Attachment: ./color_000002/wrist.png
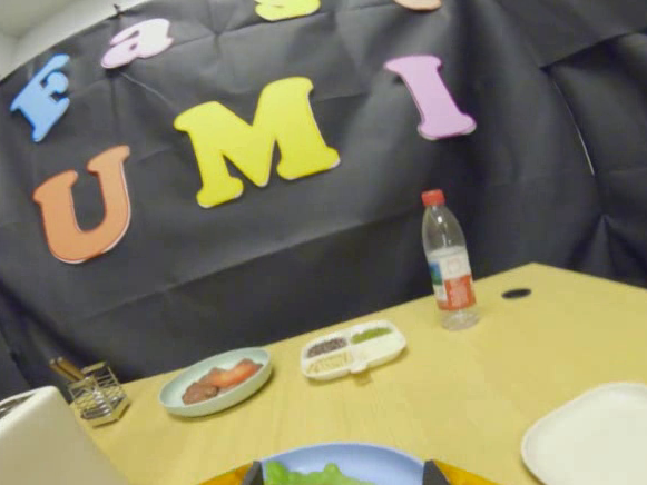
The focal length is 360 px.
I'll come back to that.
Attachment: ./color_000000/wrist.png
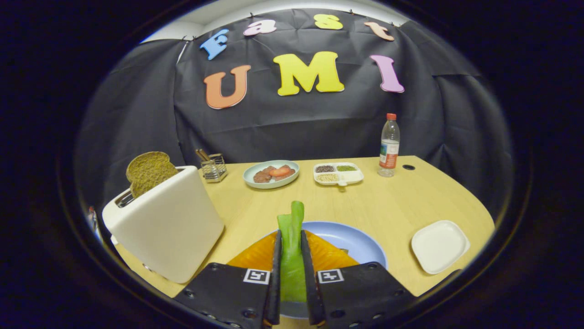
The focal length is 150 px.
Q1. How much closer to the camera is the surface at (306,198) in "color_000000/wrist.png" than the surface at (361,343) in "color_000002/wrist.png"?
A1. 15.9 cm

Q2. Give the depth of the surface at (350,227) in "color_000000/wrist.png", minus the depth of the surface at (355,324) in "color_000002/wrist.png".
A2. -46.9 cm

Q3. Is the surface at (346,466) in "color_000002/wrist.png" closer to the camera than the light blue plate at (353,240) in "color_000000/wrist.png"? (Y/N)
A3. N

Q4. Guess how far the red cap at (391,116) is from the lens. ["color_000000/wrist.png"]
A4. Around 37.4 cm

